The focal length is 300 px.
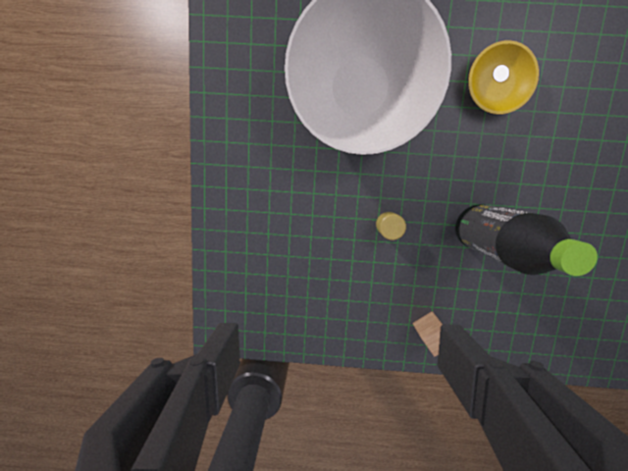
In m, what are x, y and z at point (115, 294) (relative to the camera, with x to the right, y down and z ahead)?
(-0.851, 0.254, 1.298)

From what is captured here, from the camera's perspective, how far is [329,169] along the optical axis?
0.434 m

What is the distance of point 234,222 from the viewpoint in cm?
45.4

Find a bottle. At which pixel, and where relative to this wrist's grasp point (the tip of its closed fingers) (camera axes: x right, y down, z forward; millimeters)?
[523, 240], offset (197, -50, 151)

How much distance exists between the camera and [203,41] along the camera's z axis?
1.341ft

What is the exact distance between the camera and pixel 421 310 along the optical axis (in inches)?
18.42

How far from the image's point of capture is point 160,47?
1.107 metres

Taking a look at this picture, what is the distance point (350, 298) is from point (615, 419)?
1663 mm

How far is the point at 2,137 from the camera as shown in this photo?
119.2cm

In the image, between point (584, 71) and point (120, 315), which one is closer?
point (584, 71)

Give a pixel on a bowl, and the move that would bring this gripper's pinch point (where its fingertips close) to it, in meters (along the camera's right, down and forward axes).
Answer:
(367,71), offset (0.059, -0.274, 0.252)

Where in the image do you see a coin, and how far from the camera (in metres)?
[500,74], 0.396 metres

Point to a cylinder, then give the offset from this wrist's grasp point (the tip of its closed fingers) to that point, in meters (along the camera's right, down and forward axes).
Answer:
(391, 226), offset (0.092, -0.068, 0.260)

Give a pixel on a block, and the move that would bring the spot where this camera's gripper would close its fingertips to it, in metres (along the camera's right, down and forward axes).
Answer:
(429,332), offset (0.151, 0.082, 0.277)

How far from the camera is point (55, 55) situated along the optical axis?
112.6cm

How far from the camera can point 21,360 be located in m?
1.378

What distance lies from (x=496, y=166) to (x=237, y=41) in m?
0.393

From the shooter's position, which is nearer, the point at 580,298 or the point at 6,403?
the point at 580,298

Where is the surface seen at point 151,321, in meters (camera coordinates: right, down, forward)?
(-0.705, 0.373, 1.315)

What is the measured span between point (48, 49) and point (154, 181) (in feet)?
1.954

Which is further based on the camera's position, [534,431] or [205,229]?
[205,229]

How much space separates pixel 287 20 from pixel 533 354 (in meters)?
0.608
